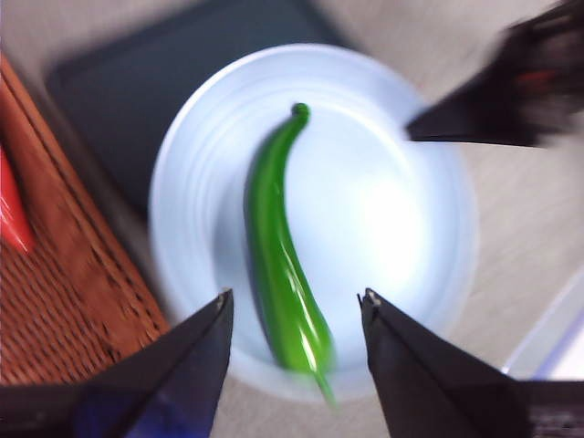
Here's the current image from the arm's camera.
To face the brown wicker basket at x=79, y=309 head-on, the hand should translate 15.3 centimetres to the left and 8.9 centimetres down.
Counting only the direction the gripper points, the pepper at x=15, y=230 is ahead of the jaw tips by 15.0 centimetres.
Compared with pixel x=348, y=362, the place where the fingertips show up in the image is higher.
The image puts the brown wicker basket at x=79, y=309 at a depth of 29.1 centimetres.
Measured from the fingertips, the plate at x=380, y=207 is 22.1 centimetres away.
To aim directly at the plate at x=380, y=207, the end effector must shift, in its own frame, down.
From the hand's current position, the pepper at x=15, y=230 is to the left.
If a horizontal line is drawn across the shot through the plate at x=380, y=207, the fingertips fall below it.
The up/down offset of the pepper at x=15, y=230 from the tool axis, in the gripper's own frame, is 3.5 centimetres down.
